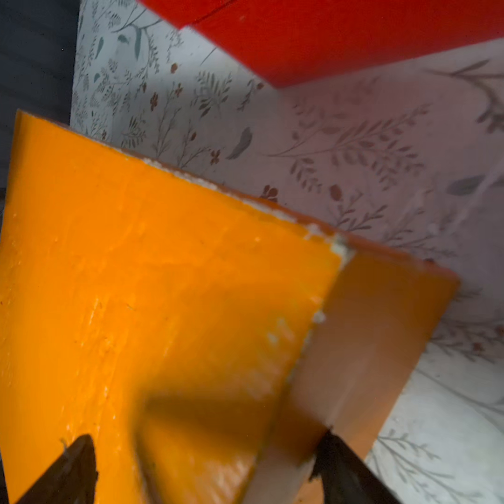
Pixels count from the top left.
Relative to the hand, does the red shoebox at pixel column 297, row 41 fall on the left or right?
That's right.
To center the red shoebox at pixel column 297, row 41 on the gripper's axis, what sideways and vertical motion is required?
Move 0.043m to the right and 0.115m up.
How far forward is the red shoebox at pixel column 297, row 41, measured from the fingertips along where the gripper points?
0.129m more.
